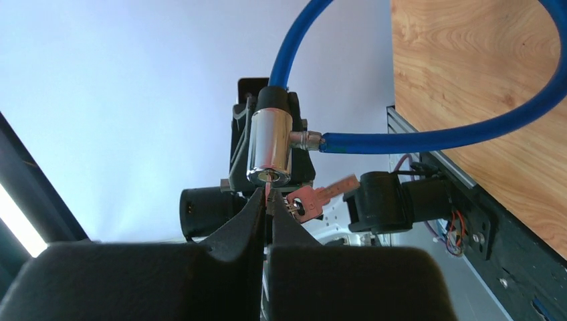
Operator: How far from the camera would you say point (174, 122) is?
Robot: About 0.713m
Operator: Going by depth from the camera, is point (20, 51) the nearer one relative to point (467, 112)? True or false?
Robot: False
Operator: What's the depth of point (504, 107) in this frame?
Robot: About 0.280m
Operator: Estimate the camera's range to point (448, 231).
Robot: About 0.439m
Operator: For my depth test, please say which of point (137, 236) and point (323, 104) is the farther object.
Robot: Point (137, 236)
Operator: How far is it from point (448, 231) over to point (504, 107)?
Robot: About 0.230m
